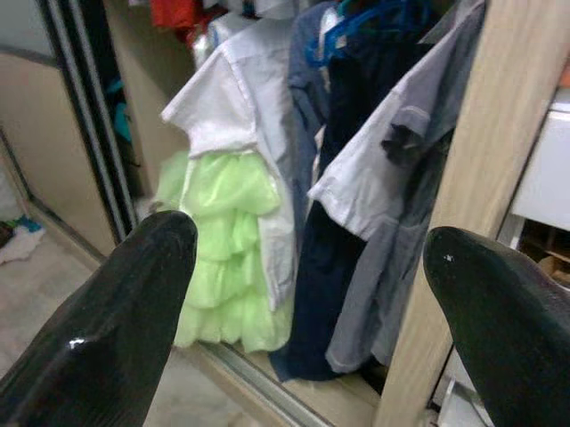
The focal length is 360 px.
Depth reading at the lime-green ruffled dress at (x=223, y=257)? [centimetres] Roughly is fine. Leave out the unit.
63
Along the viewing direction, how far away is pixel (x=274, y=331)? [centimetres] Roughly is fine. Leave out the unit.
68
Pixel (x=468, y=245) from the lime-green ruffled dress at (x=223, y=257), distance? [centimetres] Roughly is fine. Leave out the unit.
57
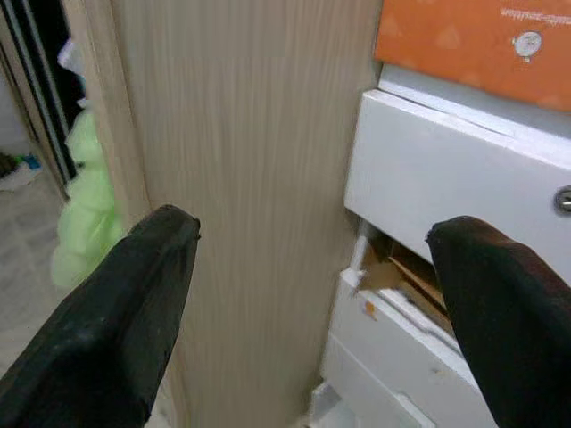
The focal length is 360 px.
Depth reading at pixel (x=438, y=349)? [centimetres] Roughly is fine. Leave out the unit.
46
Along the viewing direction, how far away is pixel (x=135, y=270)? [centimetres] Roughly is fine. Leave out the unit.
7
Pixel (x=347, y=283) from the wooden wardrobe panel at (x=249, y=178), distance? [centimetres] Roughly is fine. Leave out the unit.
27
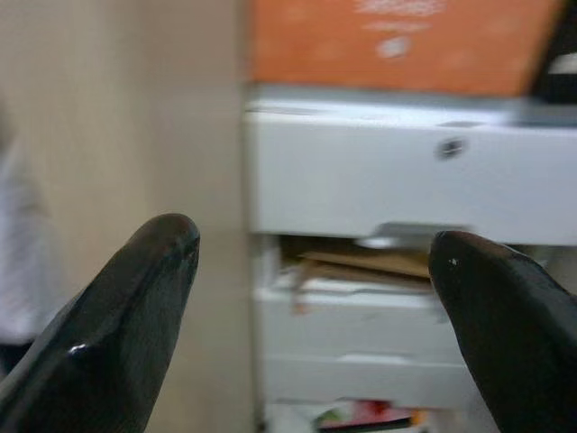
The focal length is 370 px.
Depth reading at the orange box at (x=405, y=41)? [centimetres] Roughly is fine. Leave out the unit.
34
Along the viewing direction, how far away is pixel (x=277, y=71)? [centimetres] Roughly is fine. Leave out the unit.
36
Pixel (x=277, y=71) from pixel (x=333, y=149), distance? [centimetres] Roughly is fine. Leave out the unit.
10
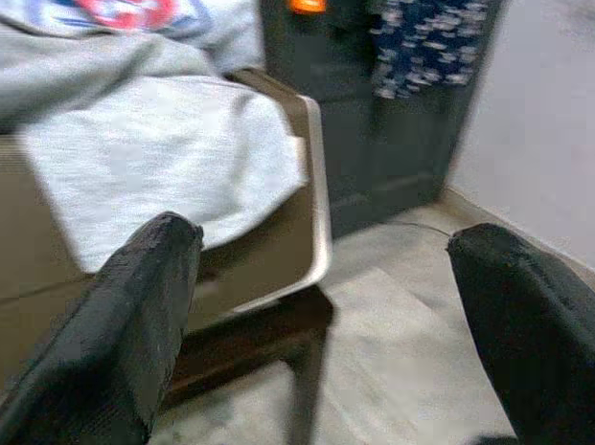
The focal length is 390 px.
Depth reading at pixel (x=474, y=278)? [centimetres] Roughly is fine. Leave out the unit.
9
Along the viewing direction, how far away is pixel (x=339, y=418)? [centimetres] Roughly is fine. Leave out the unit.
83
Pixel (x=561, y=274) from pixel (x=339, y=418), distance? [centimetres] Roughly is fine. Leave out the unit.
86
